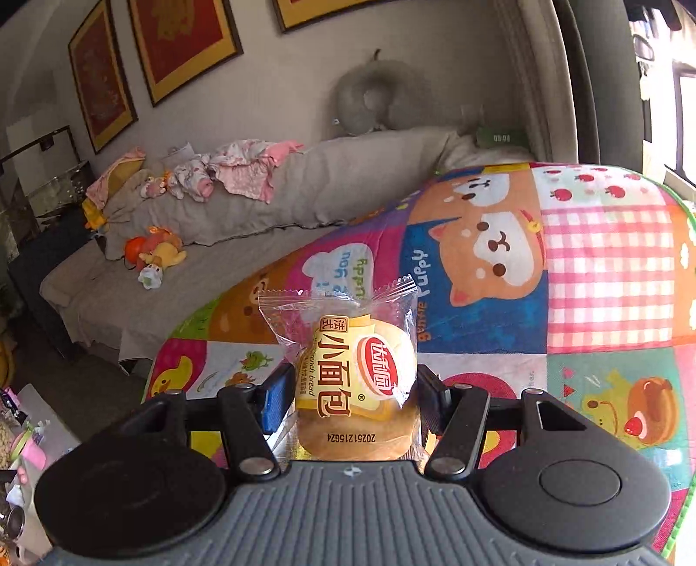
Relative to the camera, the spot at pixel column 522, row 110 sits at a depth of 67.9 centimeters.
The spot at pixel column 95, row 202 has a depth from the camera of 151.7 centimeters.
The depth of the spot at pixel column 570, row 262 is 33.3 centimeters.
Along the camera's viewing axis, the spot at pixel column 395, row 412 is 11.0 centimeters out.
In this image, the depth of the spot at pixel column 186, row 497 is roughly 4.3 centimeters.
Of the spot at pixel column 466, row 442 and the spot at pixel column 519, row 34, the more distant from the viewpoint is the spot at pixel column 519, row 34.
